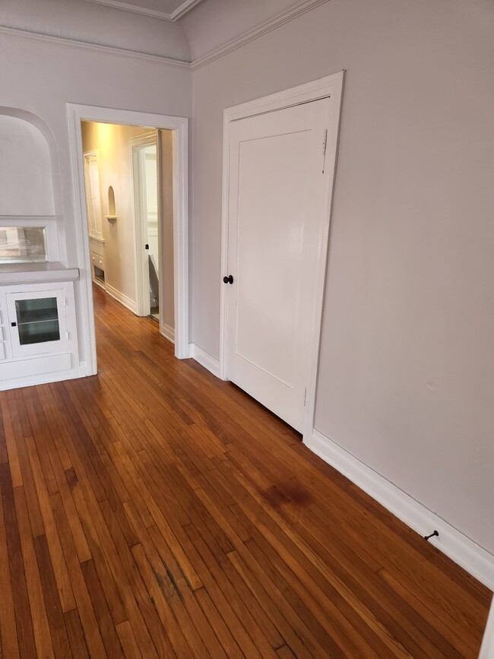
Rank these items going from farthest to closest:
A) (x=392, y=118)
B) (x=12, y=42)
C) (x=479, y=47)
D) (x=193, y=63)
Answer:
(x=193, y=63)
(x=12, y=42)
(x=392, y=118)
(x=479, y=47)

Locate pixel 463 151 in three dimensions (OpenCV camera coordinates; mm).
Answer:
(838, -687, 1672)

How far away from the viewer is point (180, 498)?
7.37 feet

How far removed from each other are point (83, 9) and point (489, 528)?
386cm

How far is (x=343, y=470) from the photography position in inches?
97.6

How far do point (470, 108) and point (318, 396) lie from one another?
5.38 ft

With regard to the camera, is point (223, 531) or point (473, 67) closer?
point (473, 67)

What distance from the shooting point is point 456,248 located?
175 centimetres

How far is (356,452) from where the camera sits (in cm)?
240

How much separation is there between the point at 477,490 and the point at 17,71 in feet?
12.0

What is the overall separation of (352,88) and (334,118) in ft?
0.52

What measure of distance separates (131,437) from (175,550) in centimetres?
101

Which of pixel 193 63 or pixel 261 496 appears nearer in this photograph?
pixel 261 496

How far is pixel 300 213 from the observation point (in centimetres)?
257

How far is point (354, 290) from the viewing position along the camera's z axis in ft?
7.41

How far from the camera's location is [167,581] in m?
1.76

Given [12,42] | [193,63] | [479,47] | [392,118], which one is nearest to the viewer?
[479,47]

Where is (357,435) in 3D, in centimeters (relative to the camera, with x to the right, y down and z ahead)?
(61, 58, 238)

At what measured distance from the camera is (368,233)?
84.0 inches

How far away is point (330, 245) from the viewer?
7.76 feet

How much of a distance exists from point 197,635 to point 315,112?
248 centimetres

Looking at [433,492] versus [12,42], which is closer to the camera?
[433,492]

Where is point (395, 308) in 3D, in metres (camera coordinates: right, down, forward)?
(0.70, -0.10, 2.04)
